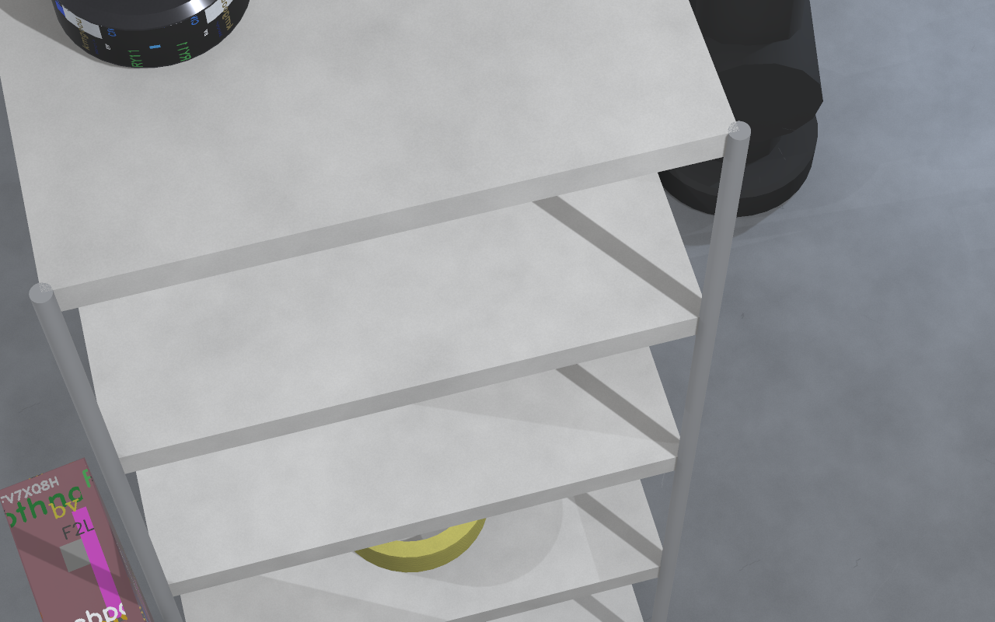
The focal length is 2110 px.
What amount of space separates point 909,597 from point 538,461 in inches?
16.64

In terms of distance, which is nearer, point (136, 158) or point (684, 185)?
point (136, 158)

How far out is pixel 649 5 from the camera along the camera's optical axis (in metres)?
0.90

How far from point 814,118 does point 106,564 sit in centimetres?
70.2

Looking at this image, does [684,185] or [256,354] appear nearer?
[256,354]

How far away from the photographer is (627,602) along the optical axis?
1.43 metres

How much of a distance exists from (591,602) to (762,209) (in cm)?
34.6

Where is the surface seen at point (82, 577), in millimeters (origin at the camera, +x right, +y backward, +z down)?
(-225, -1144, 144)

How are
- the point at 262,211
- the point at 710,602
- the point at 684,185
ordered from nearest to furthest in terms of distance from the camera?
the point at 262,211 → the point at 710,602 → the point at 684,185

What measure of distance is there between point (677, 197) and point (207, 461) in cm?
57.1

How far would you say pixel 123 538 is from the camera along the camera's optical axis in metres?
1.48

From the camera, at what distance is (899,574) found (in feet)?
4.79

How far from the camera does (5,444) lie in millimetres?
1513

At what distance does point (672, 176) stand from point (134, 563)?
0.49 metres

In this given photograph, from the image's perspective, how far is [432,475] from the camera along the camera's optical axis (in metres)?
1.14

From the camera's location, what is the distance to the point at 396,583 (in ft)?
4.18

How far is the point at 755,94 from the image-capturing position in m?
1.47

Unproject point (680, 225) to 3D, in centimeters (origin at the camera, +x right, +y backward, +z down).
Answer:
(13.9, -159.7, -6.5)

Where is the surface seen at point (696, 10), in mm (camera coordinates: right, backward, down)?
(139, -1468, -209)

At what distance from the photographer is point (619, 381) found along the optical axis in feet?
3.81

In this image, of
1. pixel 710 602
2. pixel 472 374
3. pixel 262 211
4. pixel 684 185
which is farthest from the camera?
pixel 684 185

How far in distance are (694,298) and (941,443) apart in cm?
55.6
